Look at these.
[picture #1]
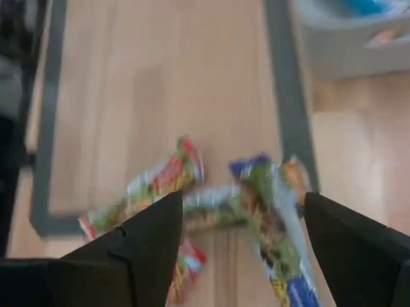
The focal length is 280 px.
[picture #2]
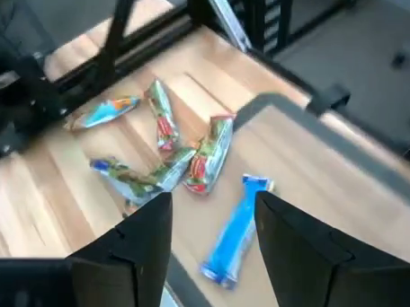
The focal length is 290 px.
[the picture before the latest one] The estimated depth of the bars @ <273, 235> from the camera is 20 centimetres.
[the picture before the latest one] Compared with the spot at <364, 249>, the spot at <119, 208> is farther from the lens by 19 centimetres.
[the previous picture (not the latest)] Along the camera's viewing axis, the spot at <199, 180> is 25 centimetres out.
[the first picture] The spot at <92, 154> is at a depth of 31 centimetres.
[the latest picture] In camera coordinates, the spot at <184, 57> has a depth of 51 centimetres.
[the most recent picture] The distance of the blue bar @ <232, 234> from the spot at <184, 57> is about 32 centimetres.
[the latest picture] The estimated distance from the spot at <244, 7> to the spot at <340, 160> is 36 centimetres.
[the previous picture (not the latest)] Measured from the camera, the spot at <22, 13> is 37 centimetres away.
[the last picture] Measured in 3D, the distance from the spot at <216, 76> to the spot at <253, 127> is 12 centimetres.
